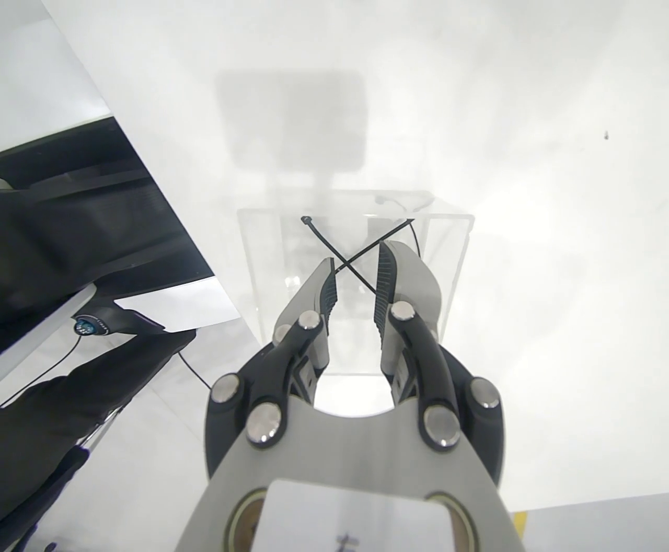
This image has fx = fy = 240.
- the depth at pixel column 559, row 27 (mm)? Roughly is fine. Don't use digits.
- one hundred millimetres
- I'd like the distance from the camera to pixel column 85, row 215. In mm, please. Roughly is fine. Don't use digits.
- four hundred fourteen millimetres
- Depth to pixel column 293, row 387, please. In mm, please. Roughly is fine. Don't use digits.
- seventy-one millimetres
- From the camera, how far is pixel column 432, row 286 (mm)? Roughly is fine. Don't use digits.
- ninety millimetres
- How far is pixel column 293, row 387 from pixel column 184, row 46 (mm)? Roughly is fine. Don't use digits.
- one hundred forty-six millimetres
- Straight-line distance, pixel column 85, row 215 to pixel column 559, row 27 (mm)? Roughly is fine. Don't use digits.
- six hundred forty-eight millimetres
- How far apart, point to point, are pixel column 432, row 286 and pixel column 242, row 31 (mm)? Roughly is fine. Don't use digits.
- one hundred thirty-four millimetres
